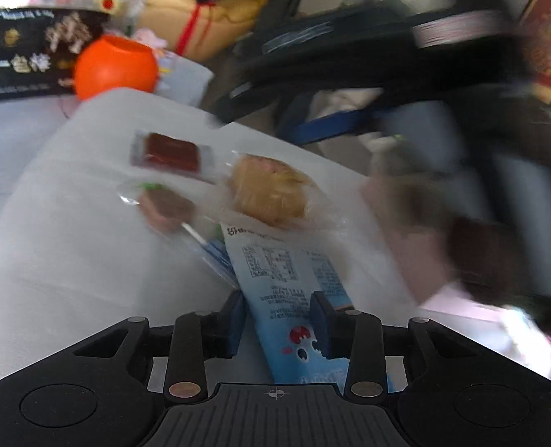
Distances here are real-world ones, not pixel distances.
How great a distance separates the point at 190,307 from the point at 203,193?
0.100m

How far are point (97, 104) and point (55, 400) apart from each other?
0.936 feet

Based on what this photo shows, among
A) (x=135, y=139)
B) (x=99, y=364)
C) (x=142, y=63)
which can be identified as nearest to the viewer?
(x=99, y=364)

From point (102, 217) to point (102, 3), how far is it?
1.621ft

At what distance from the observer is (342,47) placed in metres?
0.111

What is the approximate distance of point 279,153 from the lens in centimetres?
35.2

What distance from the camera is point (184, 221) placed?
0.183 meters

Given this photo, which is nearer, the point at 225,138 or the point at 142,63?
the point at 225,138

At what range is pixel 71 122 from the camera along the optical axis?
21.6cm

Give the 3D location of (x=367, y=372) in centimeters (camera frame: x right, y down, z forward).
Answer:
(2.2, 3.6, 6.6)

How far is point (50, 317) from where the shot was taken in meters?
0.103

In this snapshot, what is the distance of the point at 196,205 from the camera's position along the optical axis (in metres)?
0.206

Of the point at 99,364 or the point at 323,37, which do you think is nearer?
the point at 99,364

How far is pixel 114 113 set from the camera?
24.7 cm

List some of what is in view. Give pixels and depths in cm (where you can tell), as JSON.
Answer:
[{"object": "clear packet", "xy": [169, 153]}, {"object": "snack pouch", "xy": [295, 283]}, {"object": "wrapped lollipop", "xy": [167, 207], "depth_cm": 18.2}, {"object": "orange pumpkin bucket", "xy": [115, 67], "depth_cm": 37.8}, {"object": "white table", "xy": [68, 242], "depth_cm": 13.5}, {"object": "black box", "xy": [33, 54]}]

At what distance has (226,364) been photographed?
13.2cm

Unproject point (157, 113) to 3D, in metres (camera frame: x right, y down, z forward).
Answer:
(-0.119, -0.112, 0.283)

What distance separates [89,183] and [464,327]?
366 mm
